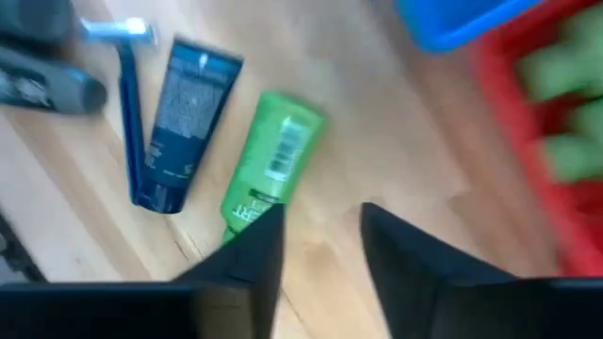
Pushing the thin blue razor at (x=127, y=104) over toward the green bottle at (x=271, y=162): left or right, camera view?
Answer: right
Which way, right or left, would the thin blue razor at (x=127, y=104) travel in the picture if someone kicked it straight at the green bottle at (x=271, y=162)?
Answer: right
